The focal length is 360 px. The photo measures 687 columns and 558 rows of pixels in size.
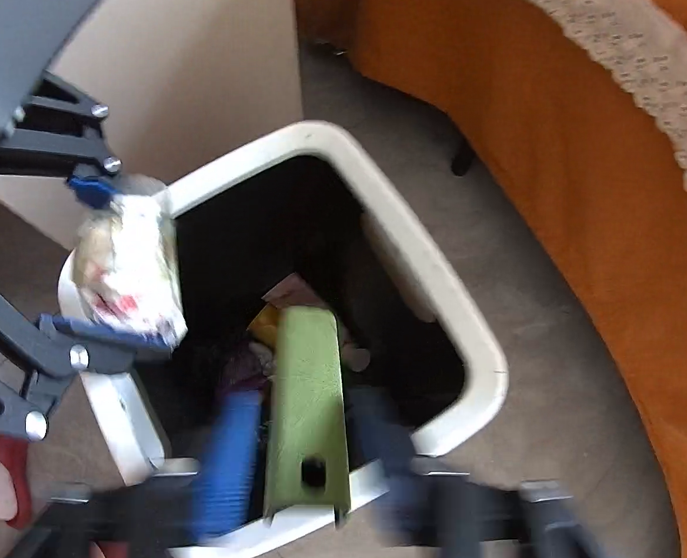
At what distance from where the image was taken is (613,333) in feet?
1.150

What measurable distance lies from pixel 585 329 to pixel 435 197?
0.332m

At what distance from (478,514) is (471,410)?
11.4cm

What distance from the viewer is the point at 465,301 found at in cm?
18.4

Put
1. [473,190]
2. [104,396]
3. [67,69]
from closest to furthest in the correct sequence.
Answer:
[104,396] < [67,69] < [473,190]

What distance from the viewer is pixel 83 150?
106 mm

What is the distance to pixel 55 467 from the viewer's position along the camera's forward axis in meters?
0.368

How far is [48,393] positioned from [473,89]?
46.0 cm

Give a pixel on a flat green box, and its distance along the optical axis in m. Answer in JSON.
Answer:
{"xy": [308, 414], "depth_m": 0.111}

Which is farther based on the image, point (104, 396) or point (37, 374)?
point (104, 396)

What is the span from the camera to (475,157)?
1.891 feet

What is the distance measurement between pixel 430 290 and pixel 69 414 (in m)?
0.539

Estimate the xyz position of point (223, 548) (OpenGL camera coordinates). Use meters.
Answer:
(-0.057, -0.134, -0.135)

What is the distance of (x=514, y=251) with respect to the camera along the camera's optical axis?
0.534 meters

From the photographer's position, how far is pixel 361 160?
21.3cm

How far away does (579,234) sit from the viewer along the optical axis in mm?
342

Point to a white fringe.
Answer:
(657, 74)

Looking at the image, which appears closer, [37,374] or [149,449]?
[37,374]

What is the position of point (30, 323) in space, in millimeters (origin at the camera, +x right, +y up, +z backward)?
(-90, -10, -75)
